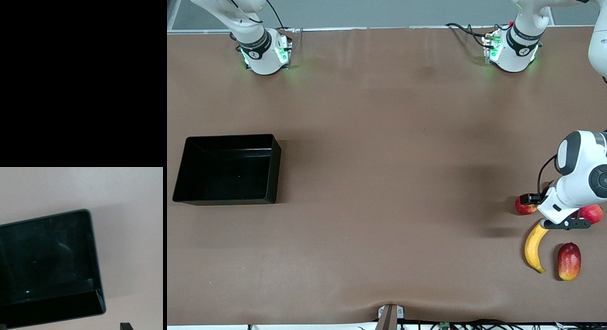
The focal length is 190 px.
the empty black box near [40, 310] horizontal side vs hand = left
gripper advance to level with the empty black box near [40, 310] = 321mm
